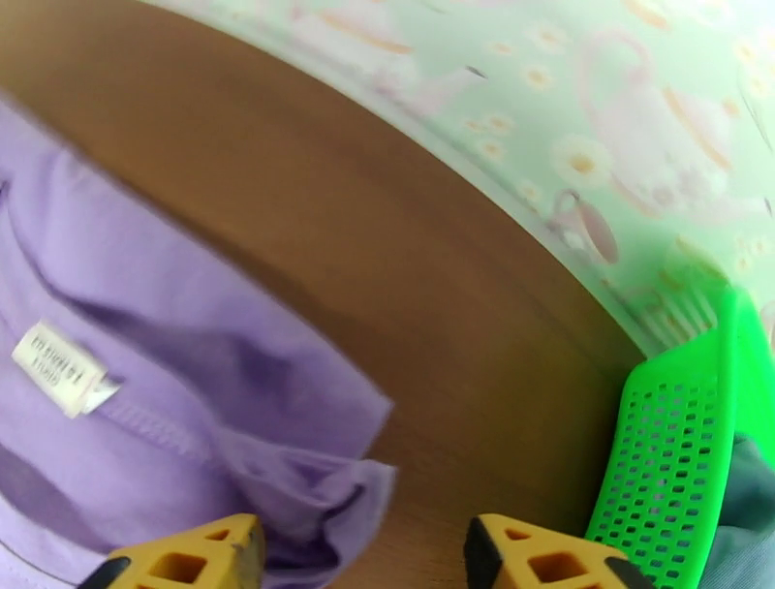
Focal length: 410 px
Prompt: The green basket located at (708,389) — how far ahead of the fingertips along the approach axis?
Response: 2.2 inches

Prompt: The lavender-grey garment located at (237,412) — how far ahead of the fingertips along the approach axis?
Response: 1.5 inches

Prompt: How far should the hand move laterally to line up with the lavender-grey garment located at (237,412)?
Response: 1.9 inches left

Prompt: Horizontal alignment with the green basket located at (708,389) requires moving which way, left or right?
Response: right

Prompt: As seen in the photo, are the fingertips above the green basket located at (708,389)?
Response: no

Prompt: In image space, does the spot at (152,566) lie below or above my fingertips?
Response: below

